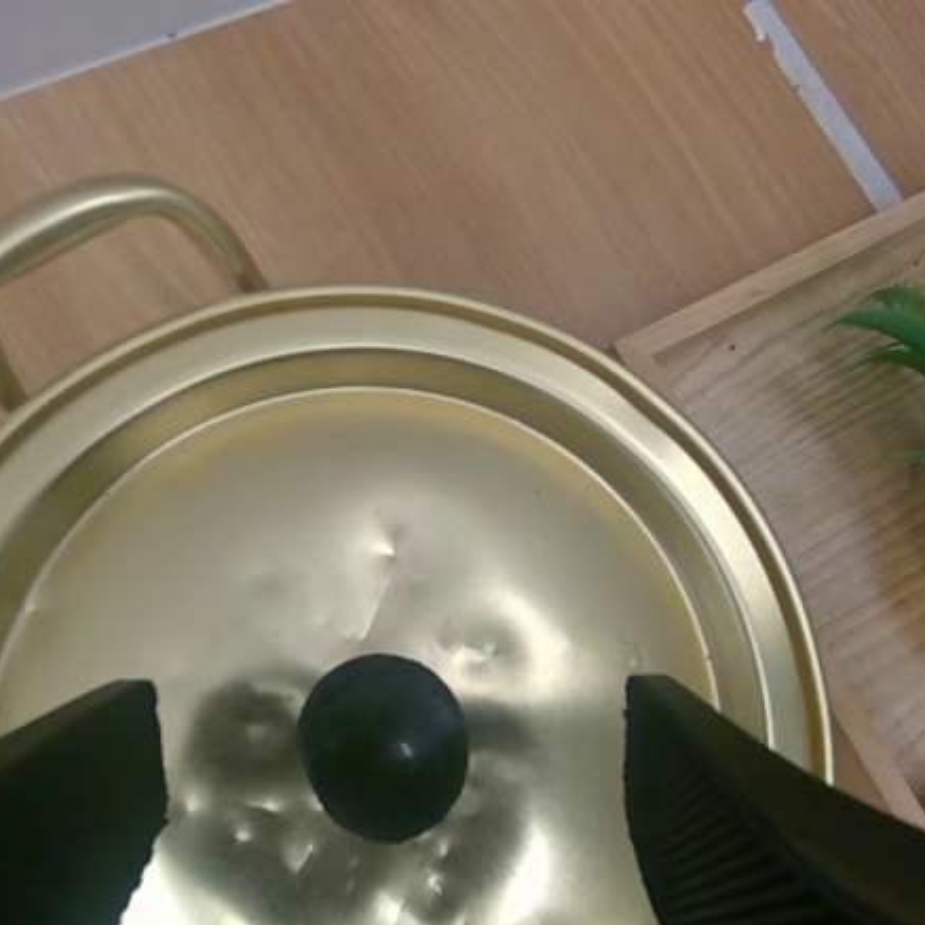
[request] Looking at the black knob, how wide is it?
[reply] It's about 0.025 m across.
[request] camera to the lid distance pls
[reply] Around 0.156 m.
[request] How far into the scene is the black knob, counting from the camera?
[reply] Close to 0.118 m.
